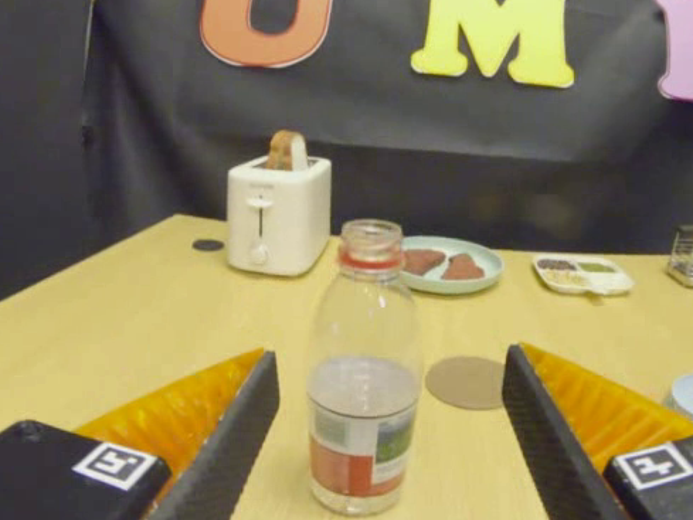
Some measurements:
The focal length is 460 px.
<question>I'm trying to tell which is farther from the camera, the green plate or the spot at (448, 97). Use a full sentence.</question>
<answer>Of the green plate and the spot at (448, 97), the one sitting further away is the spot at (448, 97).</answer>
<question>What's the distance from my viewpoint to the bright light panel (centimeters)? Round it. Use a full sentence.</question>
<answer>This image doesn't seem to have a bright light panel in it.</answer>
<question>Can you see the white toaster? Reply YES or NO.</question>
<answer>YES</answer>
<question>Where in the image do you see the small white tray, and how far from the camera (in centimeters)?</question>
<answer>(584, 275), 66 cm</answer>
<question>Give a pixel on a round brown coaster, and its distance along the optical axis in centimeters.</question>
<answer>(466, 383), 43 cm</answer>
